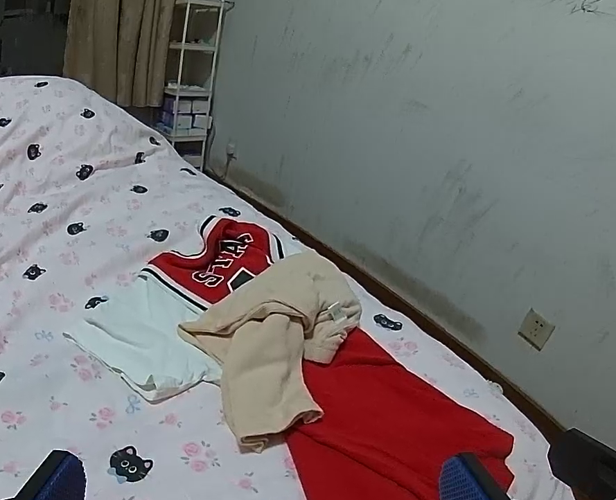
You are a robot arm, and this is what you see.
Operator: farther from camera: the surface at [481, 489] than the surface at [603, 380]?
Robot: No.
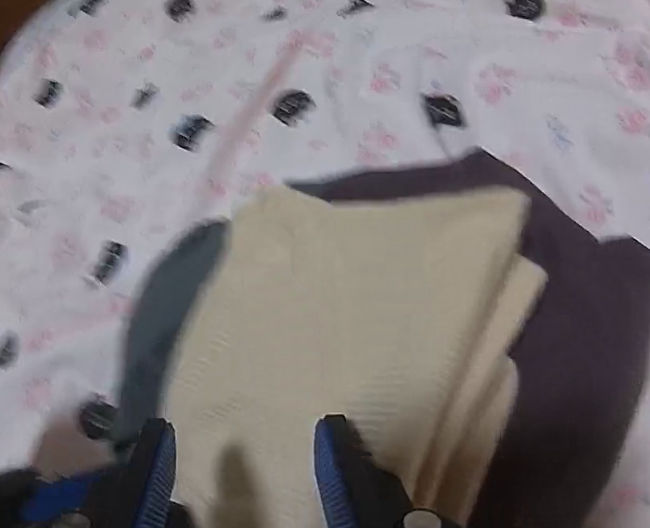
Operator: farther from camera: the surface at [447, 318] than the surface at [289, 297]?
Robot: No.
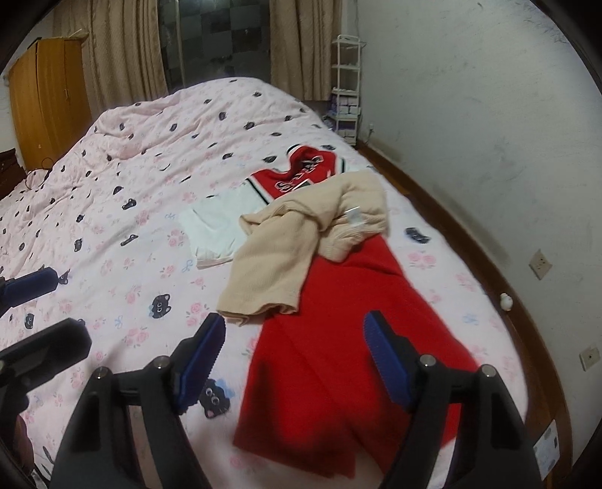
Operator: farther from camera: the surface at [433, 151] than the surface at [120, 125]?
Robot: Yes.
